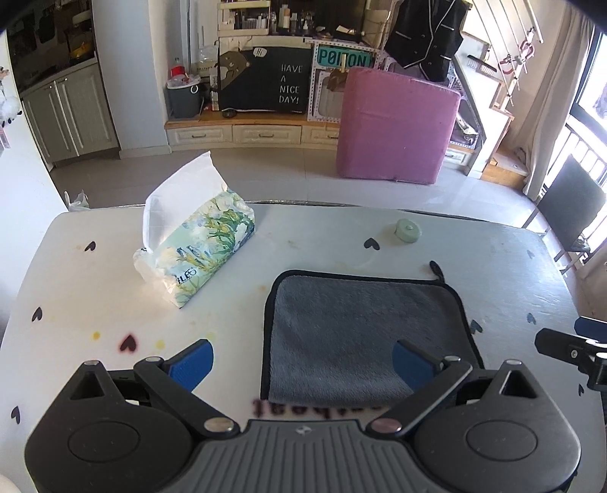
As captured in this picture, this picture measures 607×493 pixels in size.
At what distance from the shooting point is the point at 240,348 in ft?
1.12

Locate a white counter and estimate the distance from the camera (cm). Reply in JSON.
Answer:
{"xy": [342, 243], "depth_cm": 45.3}

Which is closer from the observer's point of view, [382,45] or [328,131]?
[382,45]

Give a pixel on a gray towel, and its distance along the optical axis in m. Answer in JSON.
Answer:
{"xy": [364, 326], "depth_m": 0.361}

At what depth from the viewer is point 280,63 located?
1.39 m

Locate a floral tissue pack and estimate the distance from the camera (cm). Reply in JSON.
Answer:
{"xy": [201, 254], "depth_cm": 34.4}

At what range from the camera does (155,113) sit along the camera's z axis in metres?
1.51

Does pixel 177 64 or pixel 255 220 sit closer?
pixel 255 220

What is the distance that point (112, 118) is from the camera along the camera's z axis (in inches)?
57.84

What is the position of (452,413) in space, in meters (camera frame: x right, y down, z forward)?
(0.039, 0.036, 0.060)

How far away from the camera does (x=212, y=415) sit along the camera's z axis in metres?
0.07

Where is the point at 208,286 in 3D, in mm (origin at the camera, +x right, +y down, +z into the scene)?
(-132, 15, 386)

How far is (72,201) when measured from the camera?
148.9cm

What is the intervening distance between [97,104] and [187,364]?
2.29 metres

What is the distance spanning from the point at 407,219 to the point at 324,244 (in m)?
0.18

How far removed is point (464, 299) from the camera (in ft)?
1.35

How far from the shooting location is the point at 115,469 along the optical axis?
3.8 centimetres

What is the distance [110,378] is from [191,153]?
2094 millimetres

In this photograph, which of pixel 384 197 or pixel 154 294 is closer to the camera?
pixel 154 294

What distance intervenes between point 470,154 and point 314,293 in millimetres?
2264
